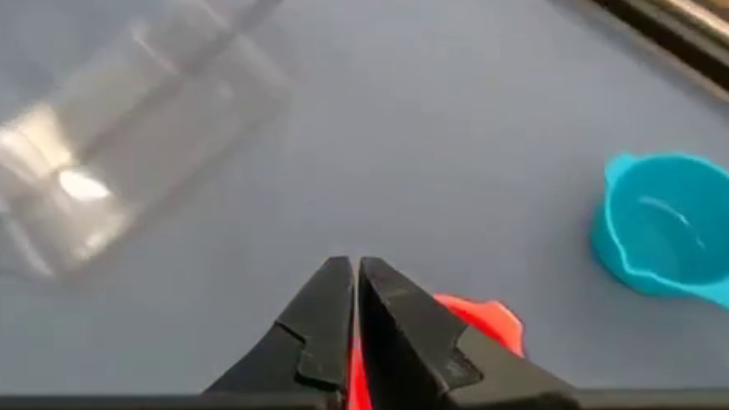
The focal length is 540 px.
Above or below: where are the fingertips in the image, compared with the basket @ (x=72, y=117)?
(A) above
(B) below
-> (B)
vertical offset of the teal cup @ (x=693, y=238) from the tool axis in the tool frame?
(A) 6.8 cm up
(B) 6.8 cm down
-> (B)
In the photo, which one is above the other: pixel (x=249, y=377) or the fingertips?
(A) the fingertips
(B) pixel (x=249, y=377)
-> (A)
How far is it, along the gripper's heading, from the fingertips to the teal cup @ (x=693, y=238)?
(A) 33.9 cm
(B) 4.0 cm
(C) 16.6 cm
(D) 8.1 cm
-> (C)
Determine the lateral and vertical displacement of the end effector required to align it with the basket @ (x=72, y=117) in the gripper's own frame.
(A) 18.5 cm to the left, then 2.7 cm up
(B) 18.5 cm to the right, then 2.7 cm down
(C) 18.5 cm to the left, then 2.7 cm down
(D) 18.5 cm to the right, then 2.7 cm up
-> (C)
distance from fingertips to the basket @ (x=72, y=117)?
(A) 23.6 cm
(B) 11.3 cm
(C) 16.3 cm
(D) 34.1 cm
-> (D)
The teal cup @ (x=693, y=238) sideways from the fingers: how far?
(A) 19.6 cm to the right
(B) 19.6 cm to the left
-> (A)
